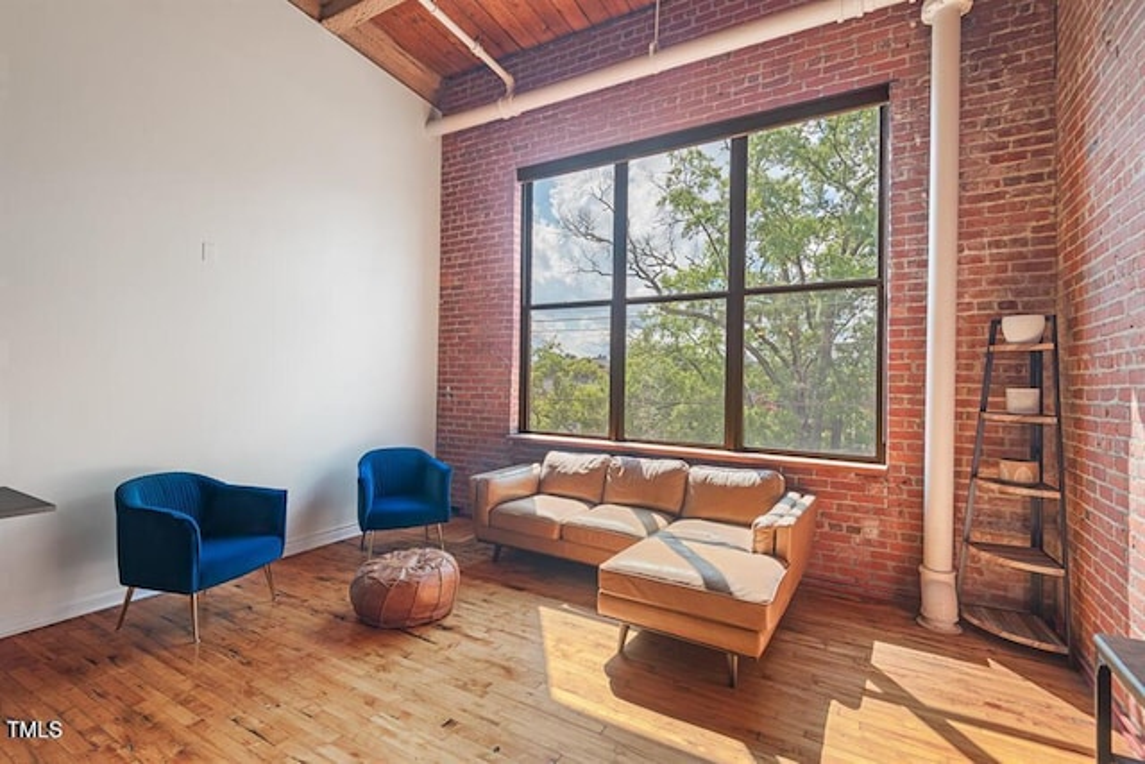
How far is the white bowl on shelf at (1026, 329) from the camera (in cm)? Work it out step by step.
Edge pixels: (1000, 327), (1045, 327)
Physical size ≈ 22.7 cm
Size in pixels = 1045 - 1000 = 45 px
Focal length ≈ 520 px
Depth = focal length * physical size / size in pixels = 520 * 22.7 / 45 = 262.3 cm
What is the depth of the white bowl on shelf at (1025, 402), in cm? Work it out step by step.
Edge pixels: (1005, 400), (1040, 400)
Physical size ≈ 18.3 cm
Size in pixels = 1040 - 1005 = 35 px
Depth = focal length * physical size / size in pixels = 520 * 18.3 / 35 = 271.9 cm
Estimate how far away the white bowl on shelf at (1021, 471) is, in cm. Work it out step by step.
Edge pixels: (998, 471), (1040, 473)
Physical size ≈ 21.4 cm
Size in pixels = sqrt((1040 - 998)^2 + (473 - 471)^2) = 42 px
Depth = focal length * physical size / size in pixels = 520 * 21.4 / 42 = 265.0 cm
